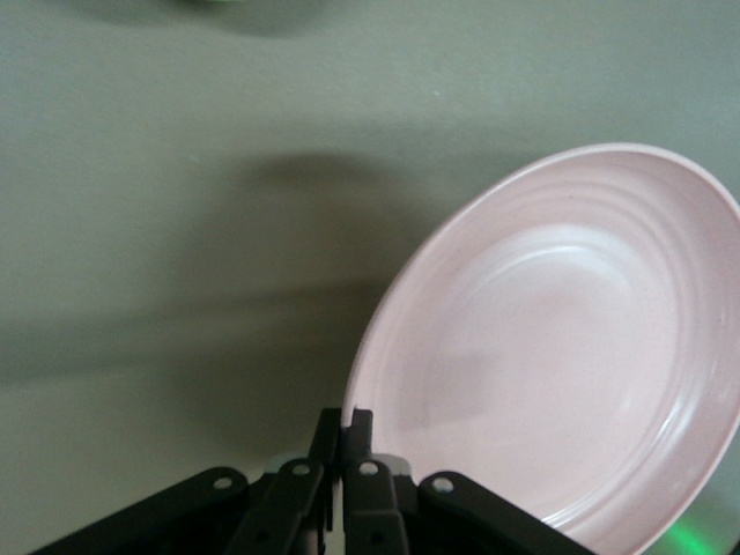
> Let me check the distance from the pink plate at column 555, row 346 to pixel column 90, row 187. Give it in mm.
I'd say 228 mm.
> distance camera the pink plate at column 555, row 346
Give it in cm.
19.3 cm.
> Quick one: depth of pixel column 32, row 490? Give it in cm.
It's roughly 25.0 cm from the lens.
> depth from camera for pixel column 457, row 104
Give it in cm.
Roughly 27.1 cm from the viewpoint.
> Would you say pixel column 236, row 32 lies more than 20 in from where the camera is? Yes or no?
No.
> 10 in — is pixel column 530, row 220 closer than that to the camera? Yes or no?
Yes.
